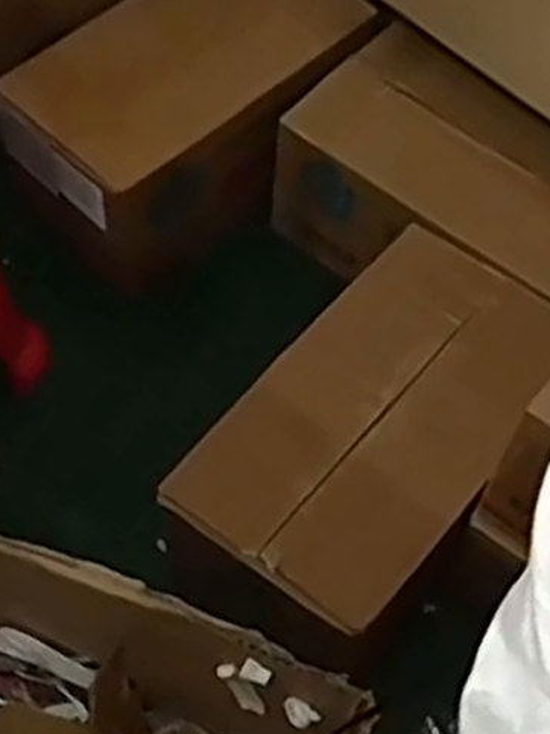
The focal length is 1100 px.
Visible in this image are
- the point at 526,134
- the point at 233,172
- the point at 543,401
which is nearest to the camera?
the point at 543,401

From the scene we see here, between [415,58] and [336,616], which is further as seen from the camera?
[415,58]

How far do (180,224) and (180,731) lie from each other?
0.582 m

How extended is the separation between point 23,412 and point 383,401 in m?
0.395

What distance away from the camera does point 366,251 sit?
1.201 meters

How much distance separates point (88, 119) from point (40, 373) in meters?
0.263

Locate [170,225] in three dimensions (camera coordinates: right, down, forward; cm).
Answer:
(-11.6, -15.4, 123.0)

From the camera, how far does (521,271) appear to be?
1061 mm

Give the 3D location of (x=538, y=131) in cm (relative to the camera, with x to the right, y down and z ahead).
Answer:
(25.2, -22.4, 110.1)

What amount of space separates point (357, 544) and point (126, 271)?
0.469 meters

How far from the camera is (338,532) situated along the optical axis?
91.4 cm

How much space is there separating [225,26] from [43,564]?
28.75 inches

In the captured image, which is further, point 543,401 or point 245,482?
point 245,482

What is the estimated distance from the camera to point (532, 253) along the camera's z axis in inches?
41.80

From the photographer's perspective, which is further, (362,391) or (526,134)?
(526,134)

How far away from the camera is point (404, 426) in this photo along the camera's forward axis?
975mm

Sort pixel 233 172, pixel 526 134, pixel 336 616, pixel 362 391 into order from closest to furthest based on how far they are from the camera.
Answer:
pixel 336 616 → pixel 362 391 → pixel 526 134 → pixel 233 172

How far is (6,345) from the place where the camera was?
108.3cm

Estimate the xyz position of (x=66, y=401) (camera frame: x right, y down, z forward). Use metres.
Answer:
(-0.225, 0.038, 1.168)

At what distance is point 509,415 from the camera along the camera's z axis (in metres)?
0.997

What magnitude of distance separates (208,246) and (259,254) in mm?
58

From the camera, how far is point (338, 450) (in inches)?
37.50

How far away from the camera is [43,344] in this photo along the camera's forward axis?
1165 mm
